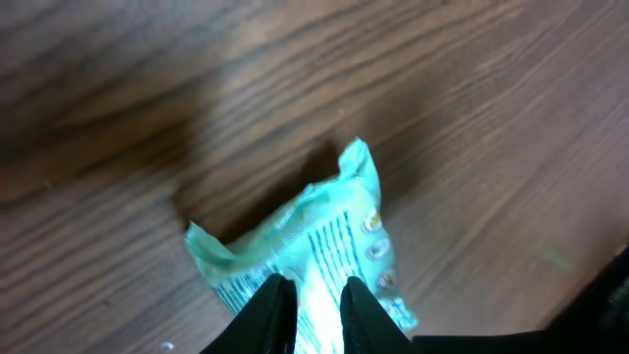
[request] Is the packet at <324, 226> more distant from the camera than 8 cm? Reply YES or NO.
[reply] YES
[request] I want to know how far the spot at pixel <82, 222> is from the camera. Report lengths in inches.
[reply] Maybe 4.2 in.
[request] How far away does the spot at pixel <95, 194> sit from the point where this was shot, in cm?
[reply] Depth: 10.6 cm.
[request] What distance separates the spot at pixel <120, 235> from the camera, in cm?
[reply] Maybe 11.3 cm.
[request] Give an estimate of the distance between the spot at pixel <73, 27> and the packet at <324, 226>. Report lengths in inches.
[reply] roughly 3.8 in
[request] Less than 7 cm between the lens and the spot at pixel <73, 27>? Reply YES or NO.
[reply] NO
